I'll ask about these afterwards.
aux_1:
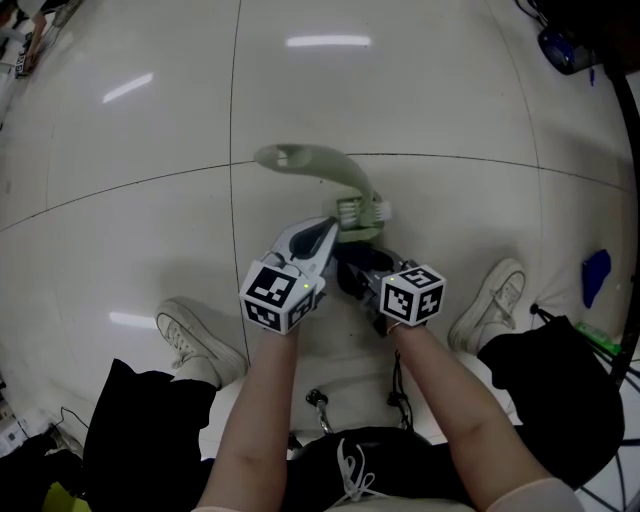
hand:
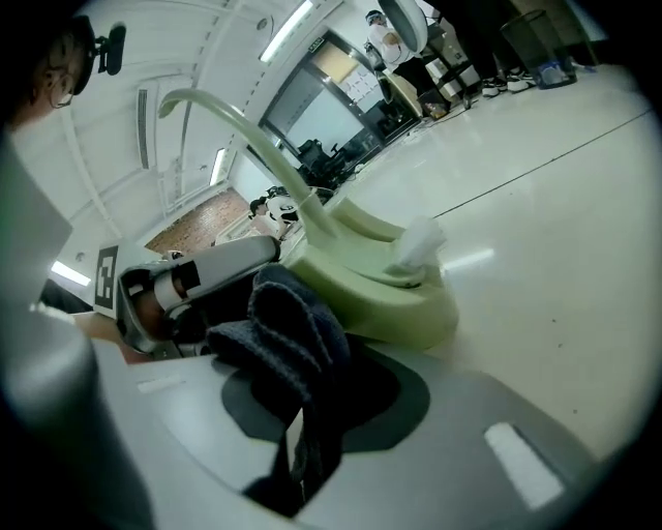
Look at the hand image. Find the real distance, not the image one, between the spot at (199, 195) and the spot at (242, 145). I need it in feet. 6.1 feet
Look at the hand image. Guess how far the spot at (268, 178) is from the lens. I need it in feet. 12.1 feet
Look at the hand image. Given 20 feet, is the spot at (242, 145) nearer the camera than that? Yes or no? yes
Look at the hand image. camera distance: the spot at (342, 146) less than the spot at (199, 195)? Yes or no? yes
